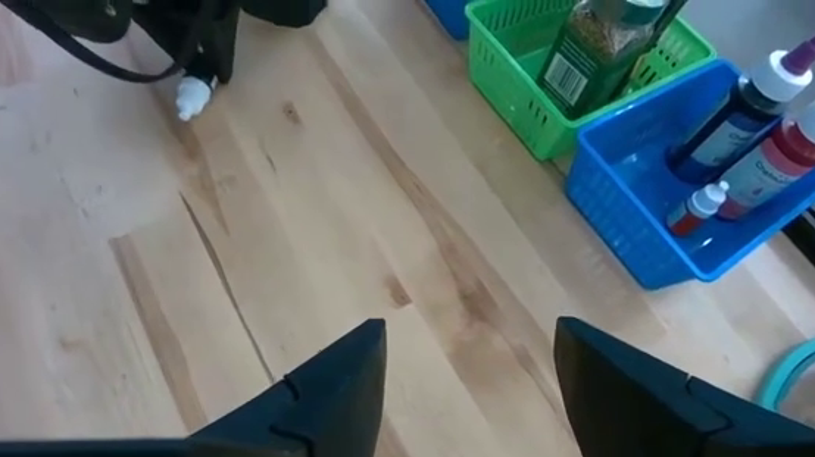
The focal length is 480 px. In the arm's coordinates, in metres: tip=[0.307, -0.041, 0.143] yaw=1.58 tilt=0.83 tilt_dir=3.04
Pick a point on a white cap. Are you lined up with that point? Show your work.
White cap: at (708, 199)
Spot straight below the gripper: (421, 431)
Offset right in the image ≈ 0.175 m
Offset up in the image ≈ 0.136 m
Image right, in the arm's axes = (cos(yaw), sin(yaw)) = (cos(1.58), sin(1.58)) = (-0.009, 1.000)
Image up, in the arm's axes = (-sin(yaw), cos(yaw)) = (-1.000, -0.009)
Move = offset right × image right + offset up × image up = 0.175 × (-0.009, 1.000) + 0.136 × (-1.000, -0.009) = (-0.138, 0.174) m
Goal = tip + move = (0.307, -0.041) + (-0.138, 0.174) = (0.169, 0.133) m
Length of the move = √((-0.138)² + 0.174²) = 0.222 m
Lined up (within 0.02 m)? 0.222 ≥ 0.02, so no
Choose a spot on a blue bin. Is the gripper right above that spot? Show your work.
Blue bin: at (623, 188)
Spot straight below the gripper: (421, 431)
Offset right in the image ≈ 0.108 m
Offset up in the image ≈ 0.127 m
Image right, in the arm's axes = (cos(yaw), sin(yaw)) = (cos(1.58), sin(1.58)) = (-0.009, 1.000)
Image up, in the arm's axes = (-sin(yaw), cos(yaw)) = (-1.000, -0.009)
Move = offset right × image right + offset up × image up = 0.108 × (-0.009, 1.000) + 0.127 × (-1.000, -0.009) = (-0.128, 0.107) m
Goal = tip + move = (0.307, -0.041) + (-0.128, 0.107) = (0.179, 0.066) m
Length of the move = √((-0.128)² + 0.107²) = 0.167 m
Lined up (within 0.02 m)? 0.167 ≥ 0.02, so no
